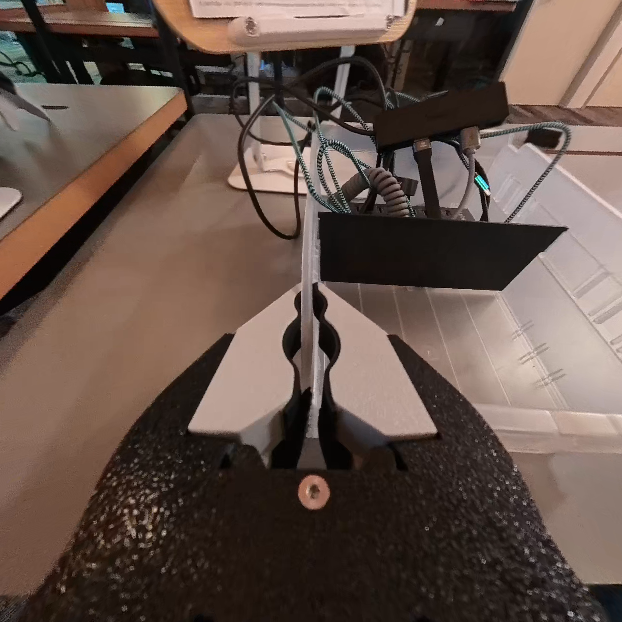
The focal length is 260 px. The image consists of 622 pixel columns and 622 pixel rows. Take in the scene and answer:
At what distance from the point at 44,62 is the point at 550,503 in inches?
98.77

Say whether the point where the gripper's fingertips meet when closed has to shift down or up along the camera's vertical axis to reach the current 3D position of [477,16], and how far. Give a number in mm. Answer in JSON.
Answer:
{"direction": "up", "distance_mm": 1373}

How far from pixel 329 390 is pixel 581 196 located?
267 mm

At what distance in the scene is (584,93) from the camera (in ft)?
10.472

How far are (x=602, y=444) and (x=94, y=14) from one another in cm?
268.4

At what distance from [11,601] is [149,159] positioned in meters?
0.551

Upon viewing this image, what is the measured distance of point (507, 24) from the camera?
9.180ft

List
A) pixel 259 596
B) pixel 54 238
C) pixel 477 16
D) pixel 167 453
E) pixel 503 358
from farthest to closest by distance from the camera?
pixel 477 16 → pixel 54 238 → pixel 503 358 → pixel 167 453 → pixel 259 596

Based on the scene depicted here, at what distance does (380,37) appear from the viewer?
1.123 ft

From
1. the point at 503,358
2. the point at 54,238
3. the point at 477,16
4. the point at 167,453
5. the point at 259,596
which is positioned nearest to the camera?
the point at 259,596

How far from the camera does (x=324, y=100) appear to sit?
55.3cm

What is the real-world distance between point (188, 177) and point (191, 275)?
22.6cm

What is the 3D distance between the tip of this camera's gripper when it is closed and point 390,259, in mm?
107

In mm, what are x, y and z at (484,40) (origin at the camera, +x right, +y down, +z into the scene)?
(1920, -2992, 2888)

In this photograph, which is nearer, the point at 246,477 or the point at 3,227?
the point at 246,477

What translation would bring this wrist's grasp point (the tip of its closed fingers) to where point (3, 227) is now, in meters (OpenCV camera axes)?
(-0.269, -0.057, 0.076)

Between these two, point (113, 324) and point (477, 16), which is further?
point (477, 16)

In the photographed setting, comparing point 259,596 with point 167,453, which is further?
point 167,453

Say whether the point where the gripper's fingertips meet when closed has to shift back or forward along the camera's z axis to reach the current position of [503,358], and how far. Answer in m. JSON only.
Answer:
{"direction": "forward", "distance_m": 0.066}

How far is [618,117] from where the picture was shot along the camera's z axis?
3.070 metres

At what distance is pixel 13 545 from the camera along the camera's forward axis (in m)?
0.140

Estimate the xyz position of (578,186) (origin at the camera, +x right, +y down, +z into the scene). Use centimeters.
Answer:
(21.1, -9.8, 20.6)

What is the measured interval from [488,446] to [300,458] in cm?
13.3

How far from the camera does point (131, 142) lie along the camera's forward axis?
379mm

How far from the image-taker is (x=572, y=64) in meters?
3.041

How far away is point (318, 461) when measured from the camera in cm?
16.7

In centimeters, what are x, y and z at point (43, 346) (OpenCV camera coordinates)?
(-21.9, 2.9, 21.4)
